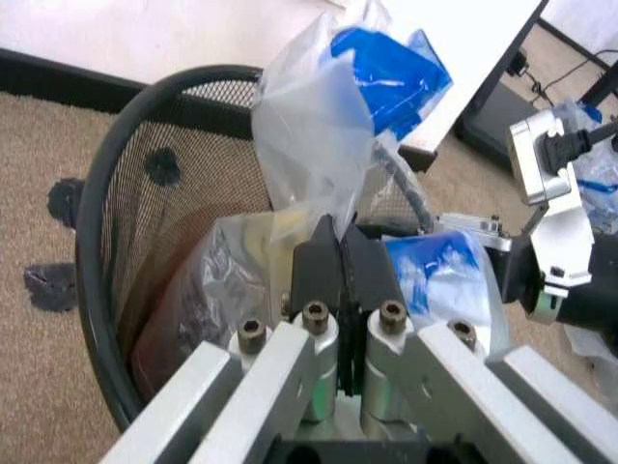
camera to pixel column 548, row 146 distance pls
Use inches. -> I'd estimate 7.5 in.
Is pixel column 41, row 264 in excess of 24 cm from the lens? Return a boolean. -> true
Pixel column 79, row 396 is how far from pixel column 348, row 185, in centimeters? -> Approximately 33.6 cm.
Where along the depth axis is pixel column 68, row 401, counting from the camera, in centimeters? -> It's about 31.3 cm away.
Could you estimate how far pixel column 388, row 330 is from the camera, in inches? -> It's roughly 3.4 in from the lens.
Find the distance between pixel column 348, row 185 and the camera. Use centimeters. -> 15.0 cm or so.
